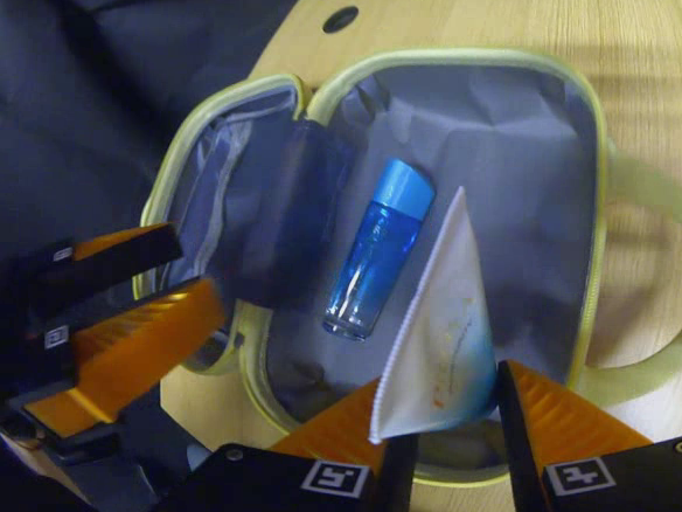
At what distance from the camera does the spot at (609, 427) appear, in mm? Maybe 78 mm.
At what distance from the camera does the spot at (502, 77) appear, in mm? Maybe 201 mm.
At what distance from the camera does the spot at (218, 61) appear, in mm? Maybe 599 mm.
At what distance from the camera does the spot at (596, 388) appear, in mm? Maybe 147 mm.
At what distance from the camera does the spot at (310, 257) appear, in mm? Maybe 288 mm.
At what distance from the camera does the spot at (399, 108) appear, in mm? Maybe 289 mm.
